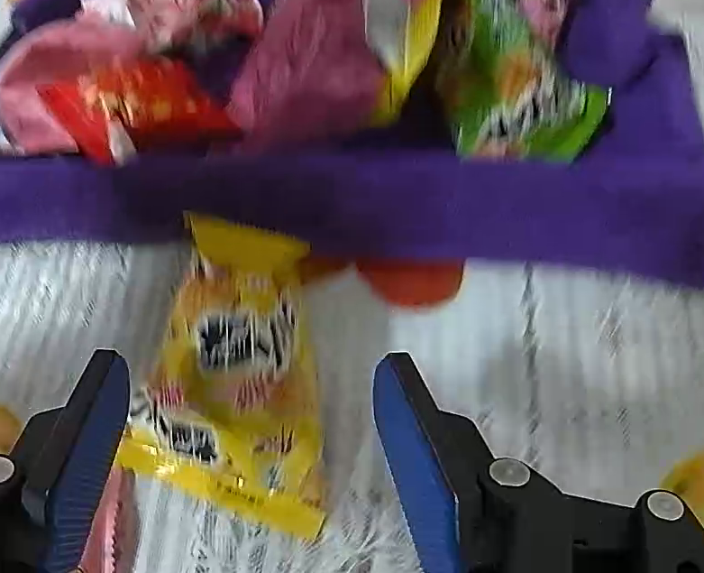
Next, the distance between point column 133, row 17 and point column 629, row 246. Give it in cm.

Straight line: 24.0 cm.

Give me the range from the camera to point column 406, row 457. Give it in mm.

97 mm or so.

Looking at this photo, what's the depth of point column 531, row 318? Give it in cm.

Maybe 17.8 cm.

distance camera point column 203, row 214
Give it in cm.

Maybe 18.6 cm.

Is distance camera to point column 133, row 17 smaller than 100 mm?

no

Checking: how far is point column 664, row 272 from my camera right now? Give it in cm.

17.7 cm from the camera.

